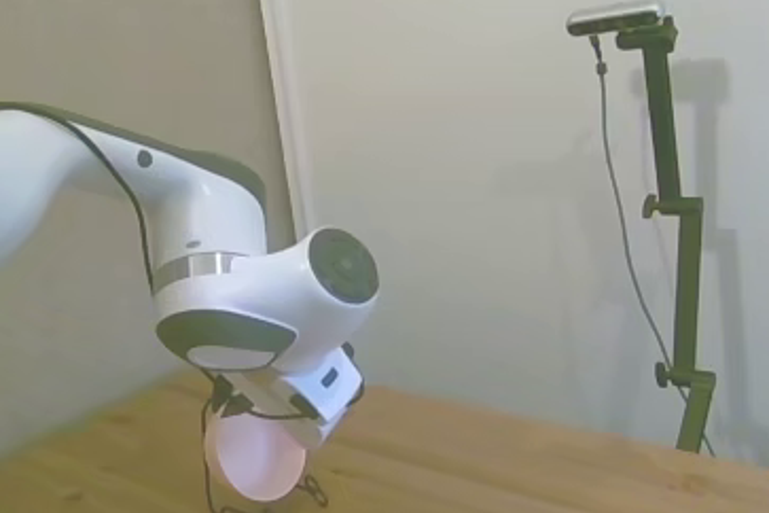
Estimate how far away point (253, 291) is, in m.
0.643
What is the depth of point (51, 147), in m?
0.555
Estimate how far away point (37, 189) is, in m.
0.523
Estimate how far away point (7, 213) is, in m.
0.501
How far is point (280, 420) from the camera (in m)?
0.837
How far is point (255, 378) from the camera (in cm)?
76.4
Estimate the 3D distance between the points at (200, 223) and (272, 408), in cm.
24.5
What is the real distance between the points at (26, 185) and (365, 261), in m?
0.270
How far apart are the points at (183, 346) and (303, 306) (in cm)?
9.9
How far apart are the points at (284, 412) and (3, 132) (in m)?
0.409
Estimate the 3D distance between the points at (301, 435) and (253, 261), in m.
0.250
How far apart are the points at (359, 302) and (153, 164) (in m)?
0.193
